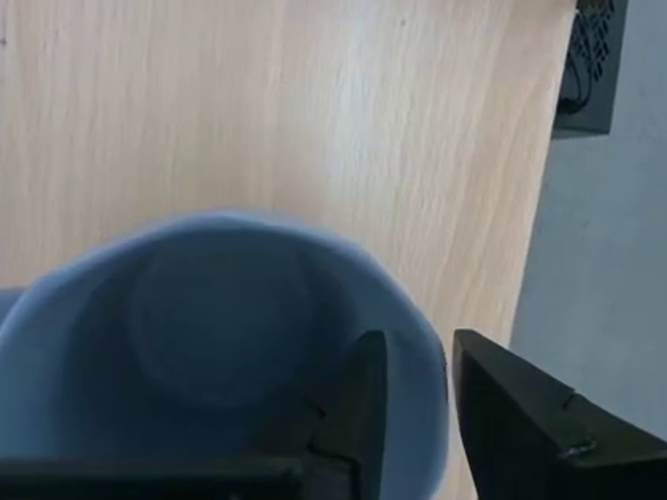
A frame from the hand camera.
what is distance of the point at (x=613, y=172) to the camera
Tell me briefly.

Depth: 1.354 m.

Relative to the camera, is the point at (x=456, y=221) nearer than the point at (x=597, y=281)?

Yes.

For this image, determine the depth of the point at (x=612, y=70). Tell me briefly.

Roughly 0.666 m from the viewpoint.

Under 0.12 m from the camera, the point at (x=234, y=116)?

No.

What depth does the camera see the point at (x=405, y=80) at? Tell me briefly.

Roughly 0.191 m from the viewpoint.

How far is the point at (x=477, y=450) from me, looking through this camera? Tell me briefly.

Around 0.090 m.

